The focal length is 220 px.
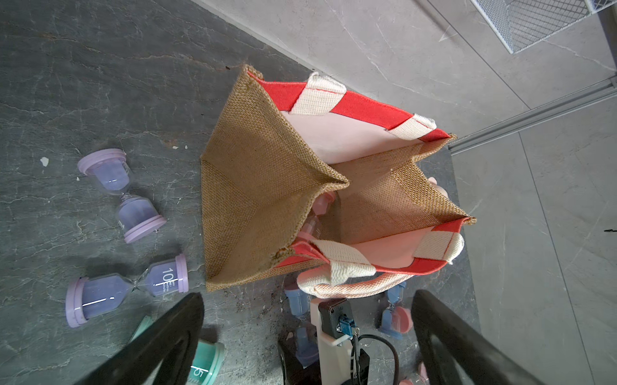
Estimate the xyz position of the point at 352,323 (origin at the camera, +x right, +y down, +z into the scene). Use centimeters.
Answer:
(5.2, 15.2, 25.1)

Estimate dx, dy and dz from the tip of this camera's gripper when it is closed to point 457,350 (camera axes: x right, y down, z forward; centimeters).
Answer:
(4.6, -0.2, -2.8)

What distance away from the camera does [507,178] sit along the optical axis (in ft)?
2.230

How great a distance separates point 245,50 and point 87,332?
1.499 ft

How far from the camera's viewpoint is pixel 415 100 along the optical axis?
62.4cm

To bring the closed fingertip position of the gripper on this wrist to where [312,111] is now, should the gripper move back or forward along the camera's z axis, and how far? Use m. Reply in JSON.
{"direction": "forward", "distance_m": 0.101}

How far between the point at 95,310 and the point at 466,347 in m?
0.310

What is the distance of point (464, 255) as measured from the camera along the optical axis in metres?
0.670

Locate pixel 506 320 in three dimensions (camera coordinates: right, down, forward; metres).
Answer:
(0.578, 0.371, 0.626)

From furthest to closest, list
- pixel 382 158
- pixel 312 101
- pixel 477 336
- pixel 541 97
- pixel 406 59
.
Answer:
pixel 541 97 → pixel 406 59 → pixel 382 158 → pixel 312 101 → pixel 477 336

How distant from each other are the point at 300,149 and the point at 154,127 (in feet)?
0.882

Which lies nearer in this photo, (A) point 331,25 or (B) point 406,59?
(A) point 331,25

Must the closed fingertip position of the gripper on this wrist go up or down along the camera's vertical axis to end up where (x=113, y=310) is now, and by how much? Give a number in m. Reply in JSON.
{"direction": "down", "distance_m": 0.085}

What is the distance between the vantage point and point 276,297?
342 mm

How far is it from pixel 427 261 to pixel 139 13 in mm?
516

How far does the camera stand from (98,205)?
10.25 inches

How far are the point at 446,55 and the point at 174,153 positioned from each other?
59.5 cm

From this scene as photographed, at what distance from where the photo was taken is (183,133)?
0.329m

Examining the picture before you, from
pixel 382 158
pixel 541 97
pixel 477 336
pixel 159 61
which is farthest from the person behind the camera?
pixel 541 97

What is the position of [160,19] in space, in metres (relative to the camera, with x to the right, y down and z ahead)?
(-0.242, -0.254, 0.354)

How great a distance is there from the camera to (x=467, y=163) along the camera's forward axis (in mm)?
773

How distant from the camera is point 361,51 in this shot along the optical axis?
49.5cm

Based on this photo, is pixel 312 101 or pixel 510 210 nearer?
pixel 312 101

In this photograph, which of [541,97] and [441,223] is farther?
[541,97]

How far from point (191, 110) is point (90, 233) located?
200mm

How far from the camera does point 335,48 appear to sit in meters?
0.489

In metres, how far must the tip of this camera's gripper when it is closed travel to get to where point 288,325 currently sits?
0.296
